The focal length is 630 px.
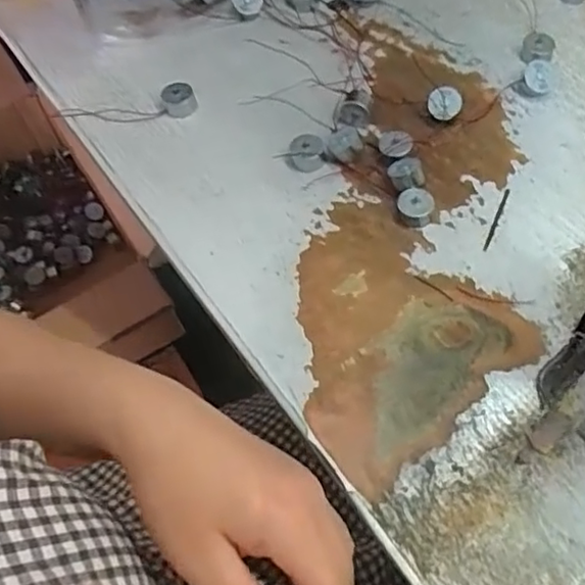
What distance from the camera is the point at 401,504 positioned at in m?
0.33

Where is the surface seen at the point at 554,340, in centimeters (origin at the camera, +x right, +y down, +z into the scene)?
(15.4, 2.8, 35.6)

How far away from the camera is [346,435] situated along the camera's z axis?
34.9cm

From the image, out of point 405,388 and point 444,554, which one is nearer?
point 444,554

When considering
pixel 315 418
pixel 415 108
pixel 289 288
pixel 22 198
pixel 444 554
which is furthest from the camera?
pixel 22 198

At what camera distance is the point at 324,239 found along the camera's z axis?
41.6 centimetres

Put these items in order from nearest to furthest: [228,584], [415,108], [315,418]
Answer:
1. [228,584]
2. [315,418]
3. [415,108]

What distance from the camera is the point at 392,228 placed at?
1.351ft

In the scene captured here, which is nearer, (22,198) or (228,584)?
(228,584)

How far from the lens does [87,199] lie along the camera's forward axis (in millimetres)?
917

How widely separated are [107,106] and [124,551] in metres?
0.33

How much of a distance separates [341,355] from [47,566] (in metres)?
0.18

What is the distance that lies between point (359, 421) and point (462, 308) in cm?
9.4

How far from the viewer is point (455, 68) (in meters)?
0.47

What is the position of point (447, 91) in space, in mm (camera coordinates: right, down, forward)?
(110, -142, 435)

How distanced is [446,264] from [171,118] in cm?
23.7

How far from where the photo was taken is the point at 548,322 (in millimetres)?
364

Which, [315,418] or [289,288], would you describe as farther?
[289,288]

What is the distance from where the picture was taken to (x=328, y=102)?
18.13 inches

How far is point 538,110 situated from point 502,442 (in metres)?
0.25

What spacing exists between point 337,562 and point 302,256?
0.19m

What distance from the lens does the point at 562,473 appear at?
1.055 ft

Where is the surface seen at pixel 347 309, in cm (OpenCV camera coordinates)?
(3.5, 1.0, 38.8)
